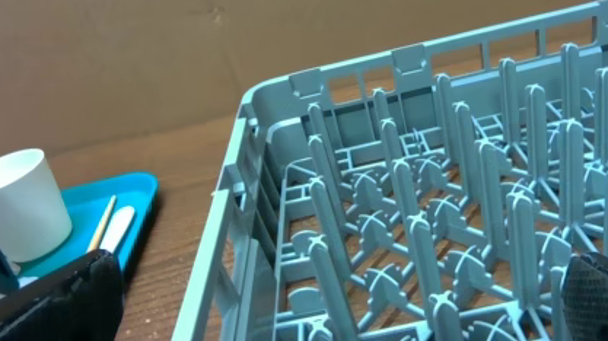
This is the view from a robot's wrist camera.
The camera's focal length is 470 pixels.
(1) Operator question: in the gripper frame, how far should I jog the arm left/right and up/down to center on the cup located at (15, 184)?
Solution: It's 10.8 inches to the left and 6.0 inches down.
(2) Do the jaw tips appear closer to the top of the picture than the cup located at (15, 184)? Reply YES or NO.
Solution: NO.
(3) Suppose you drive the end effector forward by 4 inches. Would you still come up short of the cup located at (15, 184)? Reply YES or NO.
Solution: YES
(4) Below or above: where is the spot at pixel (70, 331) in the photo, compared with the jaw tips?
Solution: In the photo, the spot at pixel (70, 331) is below the jaw tips.
